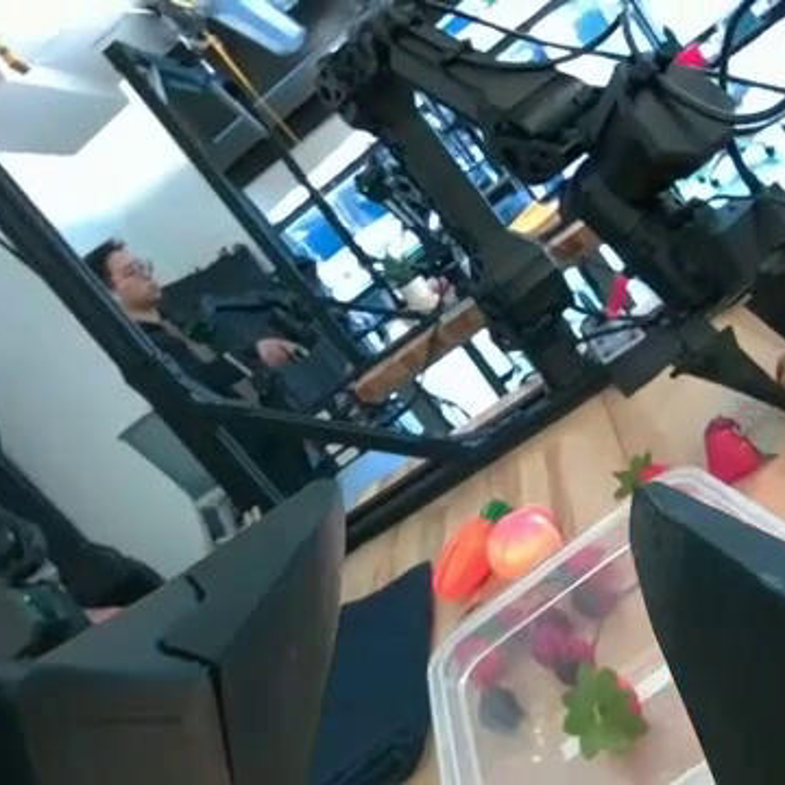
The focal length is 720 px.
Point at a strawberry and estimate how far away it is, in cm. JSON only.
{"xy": [735, 459], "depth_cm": 44.4}
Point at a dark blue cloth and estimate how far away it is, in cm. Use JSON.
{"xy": [371, 727], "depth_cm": 45.7}
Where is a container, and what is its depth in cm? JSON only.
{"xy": [581, 592], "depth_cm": 37.1}
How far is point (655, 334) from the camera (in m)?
0.452
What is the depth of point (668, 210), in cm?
46.1
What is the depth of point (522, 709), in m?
0.349
